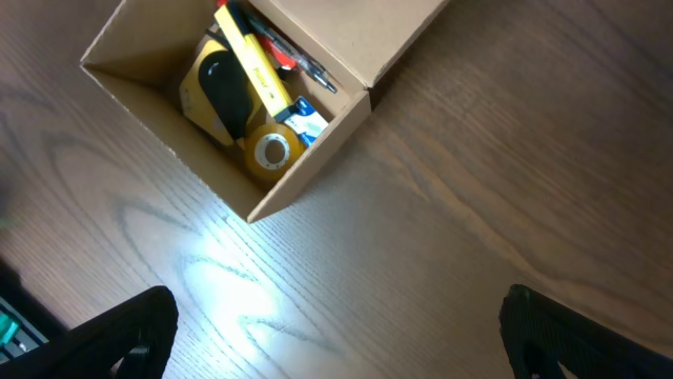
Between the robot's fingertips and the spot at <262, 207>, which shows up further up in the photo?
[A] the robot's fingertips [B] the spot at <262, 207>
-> B
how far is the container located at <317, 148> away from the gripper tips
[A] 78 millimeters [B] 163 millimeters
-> B
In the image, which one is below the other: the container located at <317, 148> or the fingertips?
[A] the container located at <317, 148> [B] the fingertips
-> B
